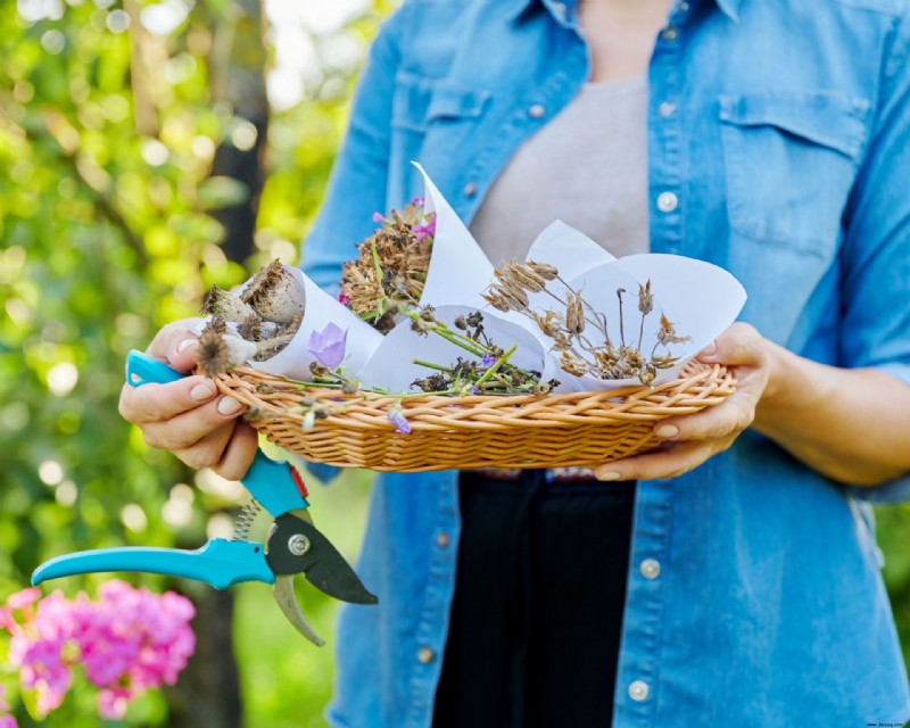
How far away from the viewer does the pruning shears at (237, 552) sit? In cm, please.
About 109.1cm.
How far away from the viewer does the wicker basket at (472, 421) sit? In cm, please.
About 96.8cm.
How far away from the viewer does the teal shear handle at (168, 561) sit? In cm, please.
About 107.6cm.
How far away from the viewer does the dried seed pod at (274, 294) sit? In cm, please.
About 105.8cm.
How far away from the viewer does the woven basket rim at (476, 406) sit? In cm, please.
About 97.6cm.
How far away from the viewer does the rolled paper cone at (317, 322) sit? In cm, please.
About 103.0cm.
